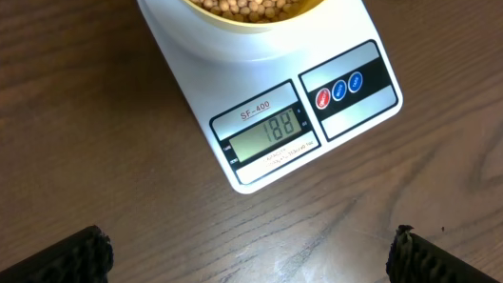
To reach the bowl at <242, 27>, which vertical direction in the picture must the display travel?
=> Up
Is the display narrow enough to fit between fingers that open to 40 mm?
=> Yes
Relative to the bowl at <242, 27>, is the scale at <291, 88> up or down in the image?
=> Down
